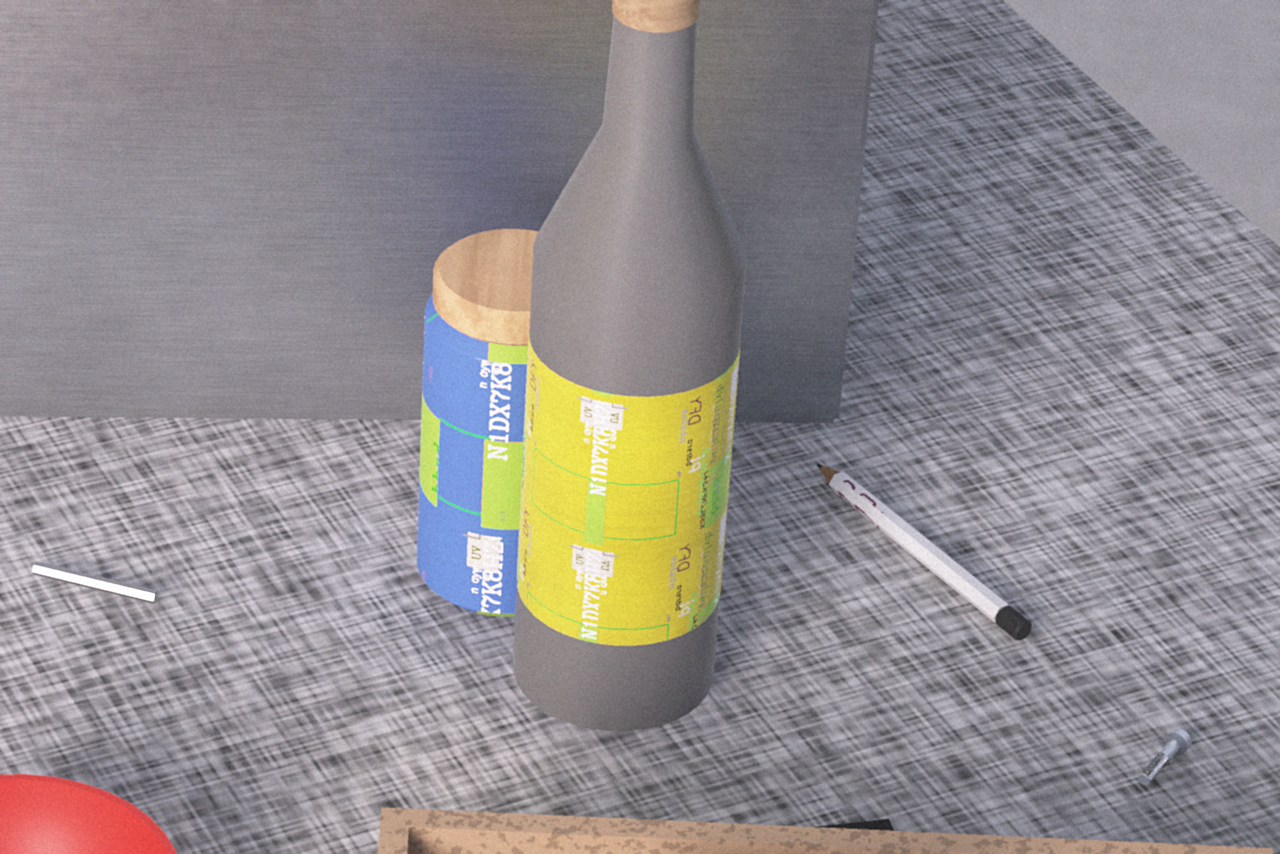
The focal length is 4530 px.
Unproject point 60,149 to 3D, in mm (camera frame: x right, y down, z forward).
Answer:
(-225, -108, 1759)

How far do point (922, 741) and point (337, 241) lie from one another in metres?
0.313

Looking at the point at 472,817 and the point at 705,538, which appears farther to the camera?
the point at 705,538

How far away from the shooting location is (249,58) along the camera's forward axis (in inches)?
68.58

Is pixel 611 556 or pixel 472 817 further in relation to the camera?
pixel 611 556

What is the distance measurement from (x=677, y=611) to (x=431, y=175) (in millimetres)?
226

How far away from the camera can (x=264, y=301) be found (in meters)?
1.805

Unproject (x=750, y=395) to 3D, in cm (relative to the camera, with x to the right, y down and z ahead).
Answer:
(4.5, -1.3, 184.6)

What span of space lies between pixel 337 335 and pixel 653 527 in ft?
0.778

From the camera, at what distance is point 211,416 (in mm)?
1835

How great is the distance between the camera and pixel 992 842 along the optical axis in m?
1.519

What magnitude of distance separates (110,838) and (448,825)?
130mm

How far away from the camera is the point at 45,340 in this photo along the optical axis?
5.934 ft

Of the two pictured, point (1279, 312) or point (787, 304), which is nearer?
point (787, 304)

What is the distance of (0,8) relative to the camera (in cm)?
172.2

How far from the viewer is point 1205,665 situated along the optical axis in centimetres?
173.4

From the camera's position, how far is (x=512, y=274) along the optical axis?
167.6 centimetres
